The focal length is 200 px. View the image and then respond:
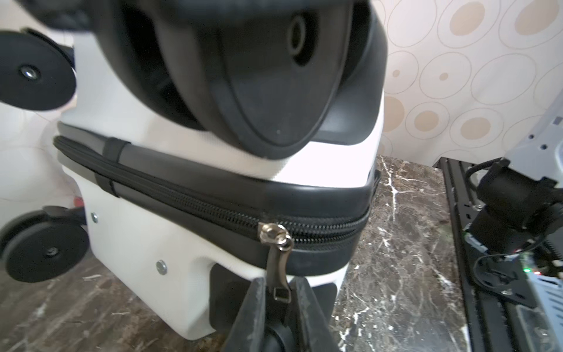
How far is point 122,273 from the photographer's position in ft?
0.656

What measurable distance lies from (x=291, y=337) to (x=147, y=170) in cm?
12.0

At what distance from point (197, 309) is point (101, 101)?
168 millimetres

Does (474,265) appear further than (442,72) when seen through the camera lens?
No

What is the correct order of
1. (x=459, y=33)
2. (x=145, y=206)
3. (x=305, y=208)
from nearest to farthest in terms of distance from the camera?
(x=305, y=208) < (x=145, y=206) < (x=459, y=33)

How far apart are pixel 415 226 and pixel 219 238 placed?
1.397 ft

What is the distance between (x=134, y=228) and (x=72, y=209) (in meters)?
0.117

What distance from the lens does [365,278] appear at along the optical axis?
0.315m

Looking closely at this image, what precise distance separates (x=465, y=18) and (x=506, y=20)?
7.3 centimetres

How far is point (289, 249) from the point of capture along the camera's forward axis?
0.090m

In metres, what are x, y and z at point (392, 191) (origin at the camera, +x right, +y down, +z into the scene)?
(0.275, 0.036, 0.481)

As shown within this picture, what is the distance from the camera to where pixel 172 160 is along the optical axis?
0.378 ft

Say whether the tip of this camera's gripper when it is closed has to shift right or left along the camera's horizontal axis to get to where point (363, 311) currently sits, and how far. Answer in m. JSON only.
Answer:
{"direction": "right", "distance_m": 0.119}

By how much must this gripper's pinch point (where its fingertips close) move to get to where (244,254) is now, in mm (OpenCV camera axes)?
(-18, -13, 6)

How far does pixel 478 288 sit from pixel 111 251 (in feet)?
1.618

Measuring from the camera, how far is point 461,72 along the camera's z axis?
495 millimetres

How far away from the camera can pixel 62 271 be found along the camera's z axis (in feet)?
0.678

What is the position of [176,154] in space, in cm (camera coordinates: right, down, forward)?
(-6.0, -1.1, 11.6)

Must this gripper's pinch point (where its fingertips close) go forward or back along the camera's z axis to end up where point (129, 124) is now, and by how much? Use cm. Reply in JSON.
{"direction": "forward", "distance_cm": 4.3}

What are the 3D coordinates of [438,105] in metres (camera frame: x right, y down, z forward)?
(0.442, -0.181, 0.548)

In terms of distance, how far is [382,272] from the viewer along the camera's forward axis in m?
0.322

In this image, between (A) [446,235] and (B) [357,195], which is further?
(A) [446,235]

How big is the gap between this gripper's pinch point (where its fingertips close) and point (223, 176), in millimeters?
57

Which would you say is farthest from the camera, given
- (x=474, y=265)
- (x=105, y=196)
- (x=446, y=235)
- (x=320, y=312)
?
(x=446, y=235)

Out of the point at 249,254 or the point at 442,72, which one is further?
the point at 442,72

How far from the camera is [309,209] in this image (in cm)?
9.2

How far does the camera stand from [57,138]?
18.6 cm
